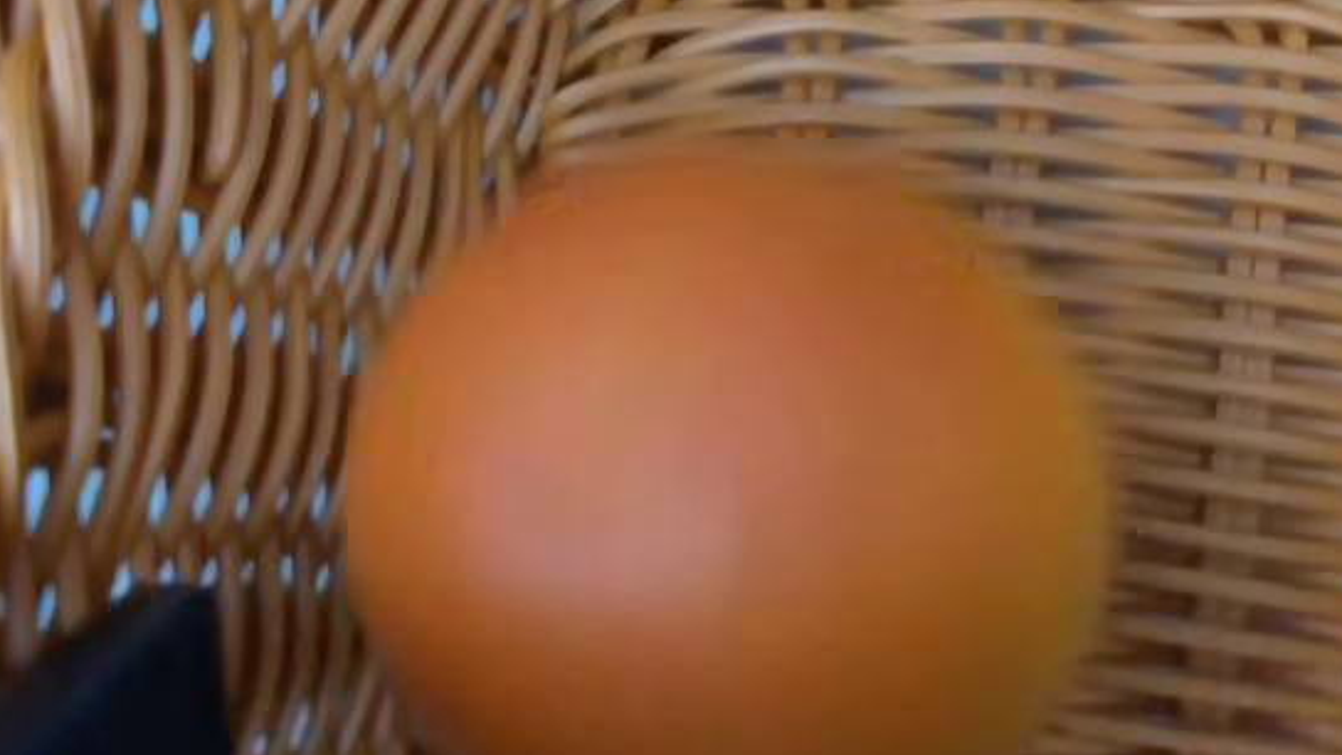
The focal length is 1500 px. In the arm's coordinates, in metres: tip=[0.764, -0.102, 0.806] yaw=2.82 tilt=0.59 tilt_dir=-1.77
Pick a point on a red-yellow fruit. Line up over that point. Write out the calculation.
Red-yellow fruit: at (721, 492)
Where the gripper would land: (779, 635)
Error right in the image ≈ -0.005 m
Error up in the image ≈ 0.011 m
Image right, in the arm's axes = (cos(yaw), sin(yaw)) = (cos(2.82), sin(2.82)) = (-0.949, 0.316)
Image up, in the arm's axes = (-sin(yaw), cos(yaw)) = (-0.316, -0.949)
Move = error right × image right + error up × image up = -0.005 × (-0.949, 0.316) + 0.011 × (-0.316, -0.949) = (0.001, -0.012) m
Goal = tip + move = (0.764, -0.102) + (0.001, -0.012) = (0.765, -0.114) m
Distance to move = √(0.001² + (-0.012)²) = 0.012 m
Already lined up (within 0.02 m)? 0.012 < 0.02, so yes
